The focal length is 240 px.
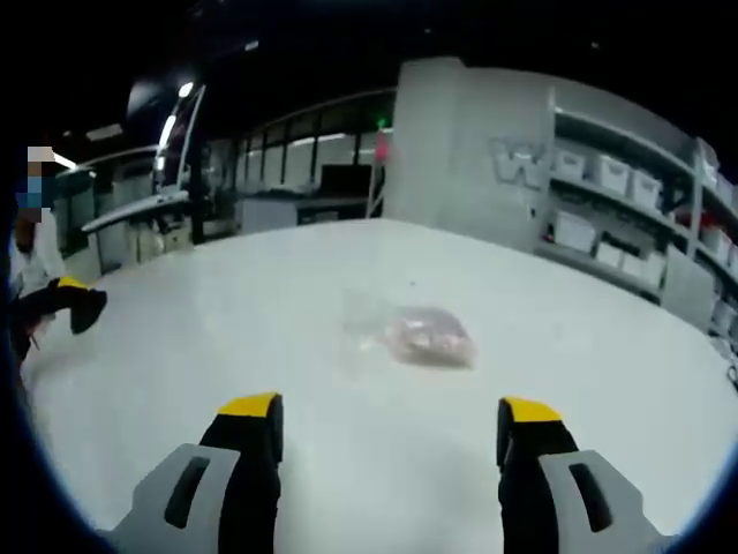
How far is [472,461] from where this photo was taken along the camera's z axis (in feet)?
0.332

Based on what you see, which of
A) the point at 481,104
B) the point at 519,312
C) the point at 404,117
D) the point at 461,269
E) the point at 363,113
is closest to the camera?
the point at 519,312

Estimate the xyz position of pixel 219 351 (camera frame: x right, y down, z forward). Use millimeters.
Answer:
(-128, 51, 155)

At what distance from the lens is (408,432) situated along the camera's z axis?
0.396ft

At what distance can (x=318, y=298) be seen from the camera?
0.851ft

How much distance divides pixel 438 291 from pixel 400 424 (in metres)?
0.211

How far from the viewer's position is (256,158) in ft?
10.676

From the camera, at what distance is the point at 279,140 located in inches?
117.16

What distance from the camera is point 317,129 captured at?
8.860ft

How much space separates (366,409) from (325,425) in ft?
0.089

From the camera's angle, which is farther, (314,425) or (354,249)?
(354,249)

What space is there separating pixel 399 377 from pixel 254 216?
1883 mm

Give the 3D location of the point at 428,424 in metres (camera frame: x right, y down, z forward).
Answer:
(0.027, 0.082, 0.126)

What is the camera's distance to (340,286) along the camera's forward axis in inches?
11.62

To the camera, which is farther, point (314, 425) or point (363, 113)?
point (363, 113)

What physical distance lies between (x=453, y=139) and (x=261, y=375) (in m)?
2.192

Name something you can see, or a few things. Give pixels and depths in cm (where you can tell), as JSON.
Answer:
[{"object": "white table", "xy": [231, 300], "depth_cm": 22.8}, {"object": "clear resealable bag", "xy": [421, 335]}]

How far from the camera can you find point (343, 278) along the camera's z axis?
1.039ft
